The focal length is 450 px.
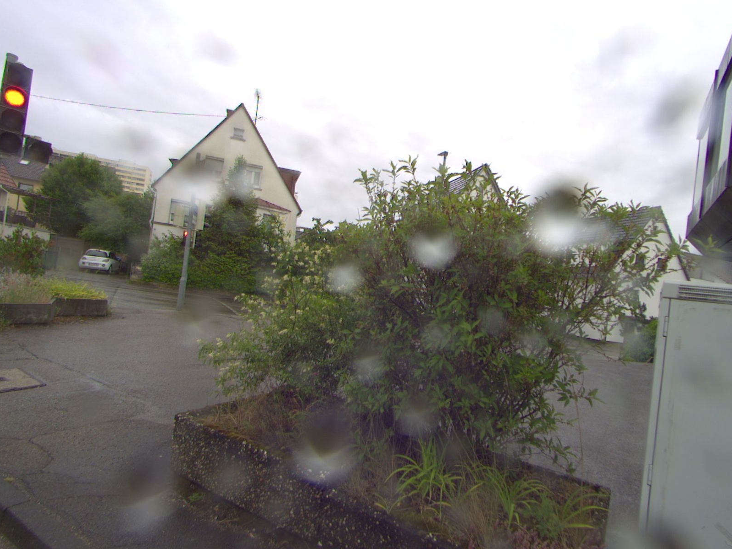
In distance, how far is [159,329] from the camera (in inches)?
334

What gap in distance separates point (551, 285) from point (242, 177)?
984 inches

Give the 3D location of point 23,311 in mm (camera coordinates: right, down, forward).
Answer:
(-5260, 559, 7158)

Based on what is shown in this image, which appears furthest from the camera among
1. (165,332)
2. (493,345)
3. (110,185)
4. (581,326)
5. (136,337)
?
(110,185)

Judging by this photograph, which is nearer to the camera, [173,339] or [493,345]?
[493,345]

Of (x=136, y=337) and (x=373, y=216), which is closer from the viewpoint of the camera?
(x=373, y=216)

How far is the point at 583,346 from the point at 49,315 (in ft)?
26.4

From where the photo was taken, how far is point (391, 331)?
2.46 metres

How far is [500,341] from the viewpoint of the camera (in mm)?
2189

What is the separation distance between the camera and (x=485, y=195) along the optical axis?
89.7 inches

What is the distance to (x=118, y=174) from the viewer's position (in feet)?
133

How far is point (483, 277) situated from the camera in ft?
7.04

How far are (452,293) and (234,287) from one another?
77.9ft

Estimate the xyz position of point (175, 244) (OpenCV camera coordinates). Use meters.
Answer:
(-10.25, -1.57, 24.93)

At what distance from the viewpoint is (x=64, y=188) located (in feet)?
122

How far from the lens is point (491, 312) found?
86.6 inches

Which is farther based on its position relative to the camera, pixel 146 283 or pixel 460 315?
pixel 146 283

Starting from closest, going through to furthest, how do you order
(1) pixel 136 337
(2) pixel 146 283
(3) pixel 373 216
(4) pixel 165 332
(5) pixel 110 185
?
(3) pixel 373 216 < (1) pixel 136 337 < (4) pixel 165 332 < (2) pixel 146 283 < (5) pixel 110 185

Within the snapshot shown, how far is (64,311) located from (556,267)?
8.71m

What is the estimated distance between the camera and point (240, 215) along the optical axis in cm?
2548

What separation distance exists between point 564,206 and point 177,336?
716 cm

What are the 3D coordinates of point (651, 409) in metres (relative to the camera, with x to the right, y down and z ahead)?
(3.92, 1.78, 5.99)

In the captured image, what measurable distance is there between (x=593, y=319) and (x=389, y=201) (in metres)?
1.33
